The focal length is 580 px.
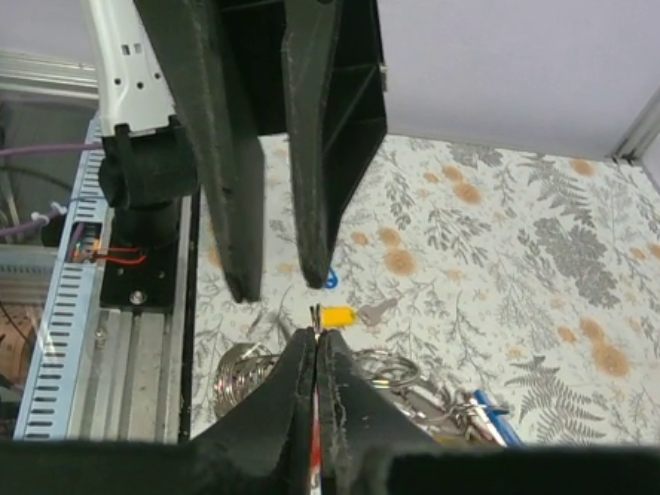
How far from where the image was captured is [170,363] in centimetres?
53.3

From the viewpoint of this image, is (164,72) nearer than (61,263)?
Yes

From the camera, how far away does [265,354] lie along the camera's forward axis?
0.554 meters

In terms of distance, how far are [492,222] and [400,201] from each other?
0.127 meters

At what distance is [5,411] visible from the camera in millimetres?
478

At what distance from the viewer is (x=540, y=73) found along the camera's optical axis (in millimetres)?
883

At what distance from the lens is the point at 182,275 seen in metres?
0.597

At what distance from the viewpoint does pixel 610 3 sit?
808 mm

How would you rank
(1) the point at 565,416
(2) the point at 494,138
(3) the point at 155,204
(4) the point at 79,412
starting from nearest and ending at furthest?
(4) the point at 79,412 < (3) the point at 155,204 < (1) the point at 565,416 < (2) the point at 494,138

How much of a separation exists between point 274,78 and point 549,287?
601mm

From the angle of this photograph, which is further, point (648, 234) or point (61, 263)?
point (648, 234)

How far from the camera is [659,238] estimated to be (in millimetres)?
838

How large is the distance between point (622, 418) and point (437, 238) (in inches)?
11.24

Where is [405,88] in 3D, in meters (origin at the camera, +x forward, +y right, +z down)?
(0.877, 0.111, -0.236)

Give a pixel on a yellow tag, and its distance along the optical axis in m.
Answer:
[336, 315], 0.609 m

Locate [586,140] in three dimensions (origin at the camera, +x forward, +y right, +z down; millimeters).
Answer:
(993, 433, -180)

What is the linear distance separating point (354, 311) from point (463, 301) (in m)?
0.135

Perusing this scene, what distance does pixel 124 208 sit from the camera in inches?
21.20
